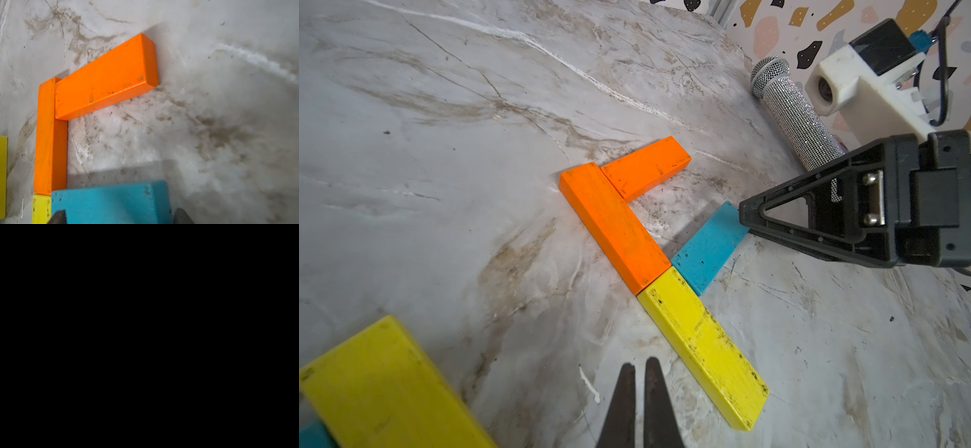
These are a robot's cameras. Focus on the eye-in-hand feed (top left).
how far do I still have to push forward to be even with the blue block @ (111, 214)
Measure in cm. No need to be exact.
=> 1 centimetre
